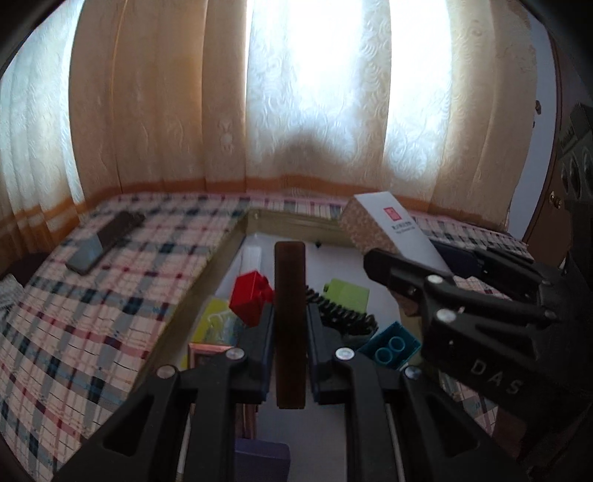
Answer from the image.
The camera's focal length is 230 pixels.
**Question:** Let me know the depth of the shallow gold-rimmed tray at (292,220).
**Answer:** The camera is 29.1 cm from the shallow gold-rimmed tray at (292,220).

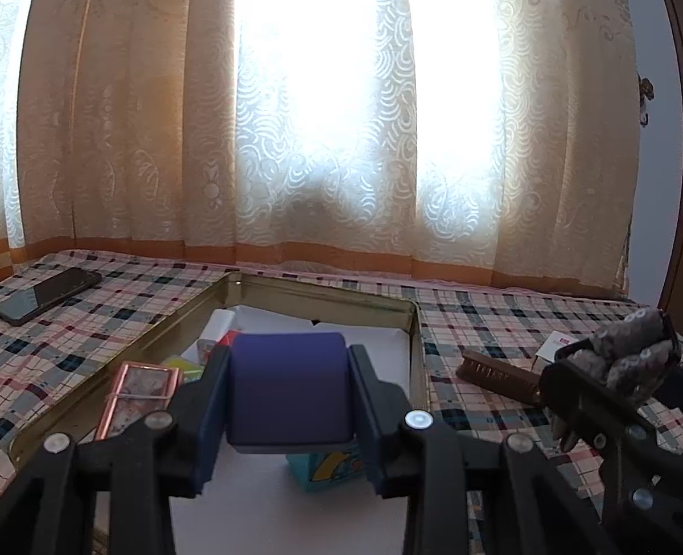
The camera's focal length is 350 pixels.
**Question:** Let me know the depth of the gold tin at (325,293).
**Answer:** The camera is 35.1 cm from the gold tin at (325,293).

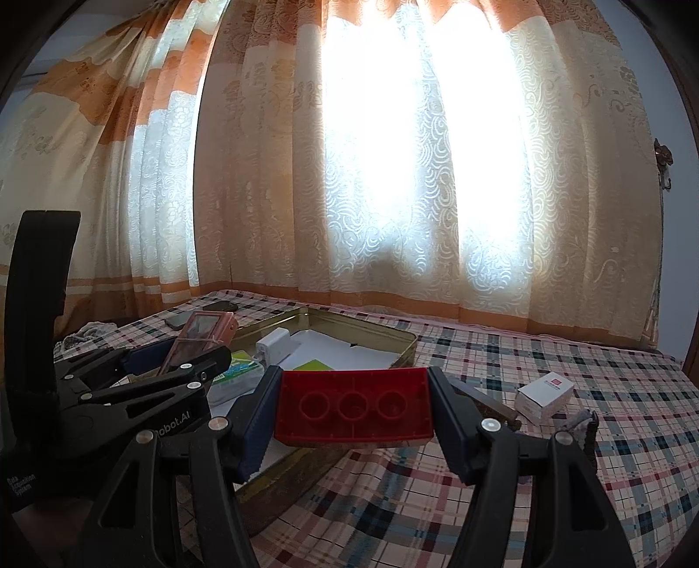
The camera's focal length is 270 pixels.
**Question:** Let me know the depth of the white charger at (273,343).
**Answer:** The camera is 32.1 cm from the white charger at (273,343).

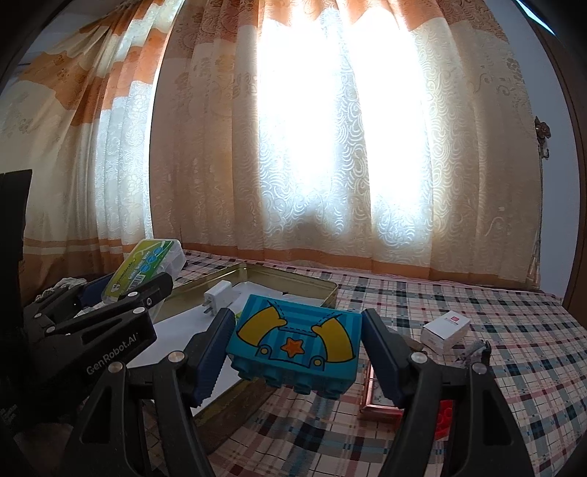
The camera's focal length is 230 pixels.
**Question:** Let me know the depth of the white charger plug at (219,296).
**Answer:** The camera is 31.8 cm from the white charger plug at (219,296).

